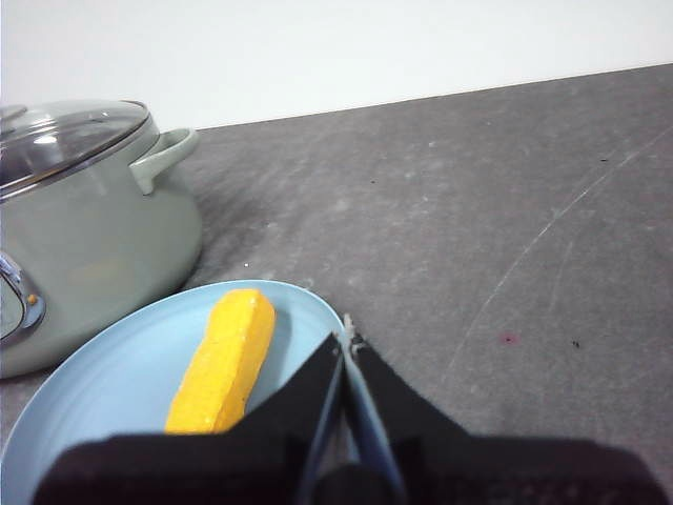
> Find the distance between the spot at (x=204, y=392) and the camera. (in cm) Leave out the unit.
25.0
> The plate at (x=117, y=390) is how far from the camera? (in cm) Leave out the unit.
31.2
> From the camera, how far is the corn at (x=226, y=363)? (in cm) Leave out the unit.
26.6
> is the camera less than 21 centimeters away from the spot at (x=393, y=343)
No
